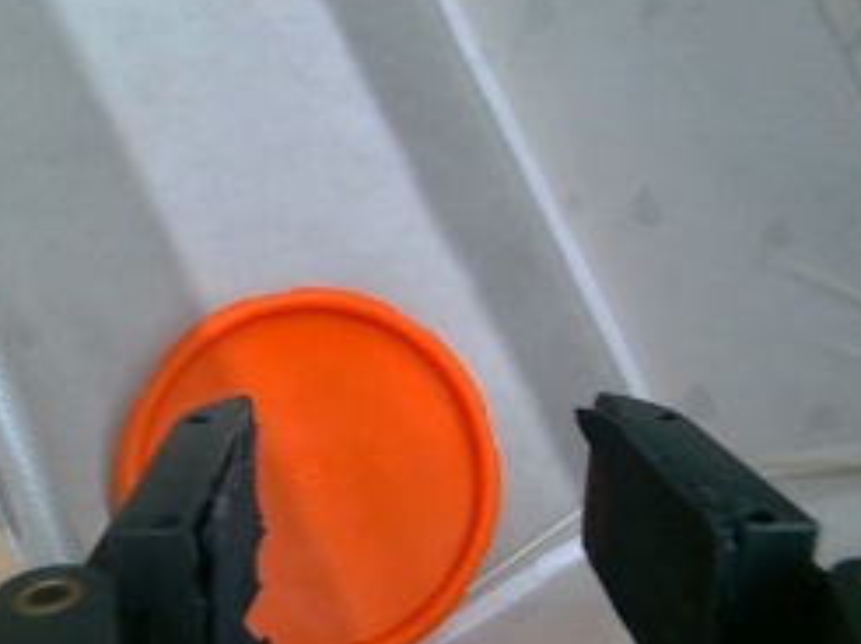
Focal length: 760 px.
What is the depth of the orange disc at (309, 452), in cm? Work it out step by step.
Real size ≈ 15.5 cm
Opposite edges: (197, 329), (453, 608)
Apparent size = √((453 - 197)² + (608 - 329)²) = 379 px
Distance = focal length × real size / apparent size = 760 × 15.5 / 379 = 31.1 cm
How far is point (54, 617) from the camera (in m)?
0.064
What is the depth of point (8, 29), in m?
0.314
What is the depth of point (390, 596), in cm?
31.4
